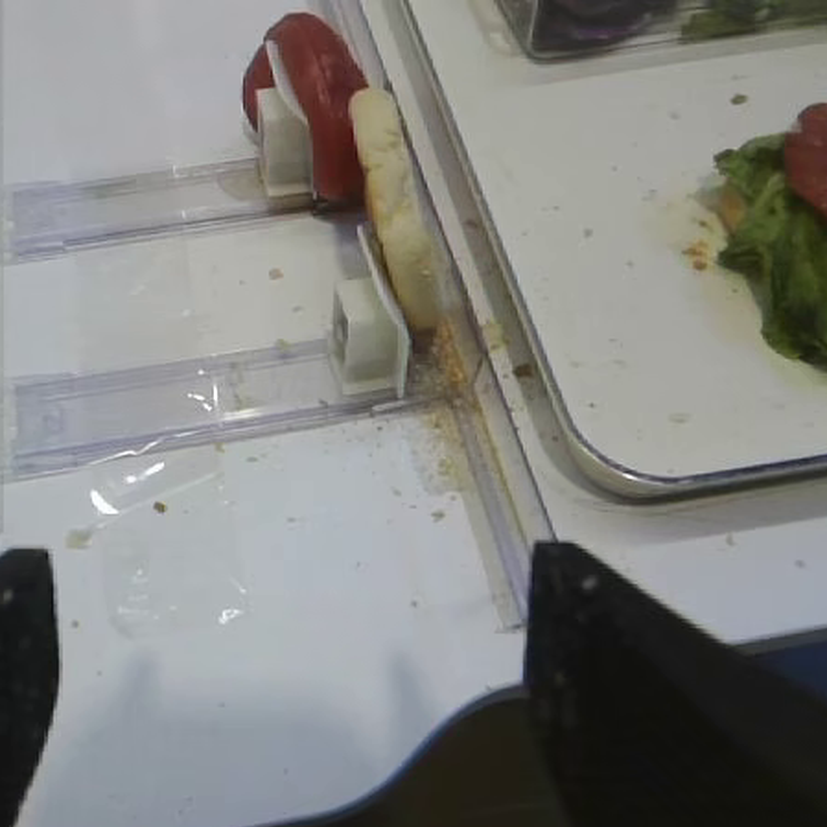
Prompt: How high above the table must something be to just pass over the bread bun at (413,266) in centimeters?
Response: It reaches 8.2 cm.

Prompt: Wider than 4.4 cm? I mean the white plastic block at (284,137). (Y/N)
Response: N.

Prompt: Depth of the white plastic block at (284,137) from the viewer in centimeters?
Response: It's 35.3 cm away.

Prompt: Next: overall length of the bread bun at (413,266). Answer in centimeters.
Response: Best guess, 8.6 cm.

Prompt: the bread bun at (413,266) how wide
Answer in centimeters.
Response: Around 1.5 cm across.

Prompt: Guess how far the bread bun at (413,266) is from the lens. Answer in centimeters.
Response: Approximately 27.8 cm.

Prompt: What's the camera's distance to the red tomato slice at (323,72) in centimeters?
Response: It's 34.3 cm away.

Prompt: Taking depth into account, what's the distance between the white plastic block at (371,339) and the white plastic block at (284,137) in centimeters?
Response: About 10.3 cm.

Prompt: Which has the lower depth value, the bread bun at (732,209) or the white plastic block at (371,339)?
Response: The white plastic block is in front.

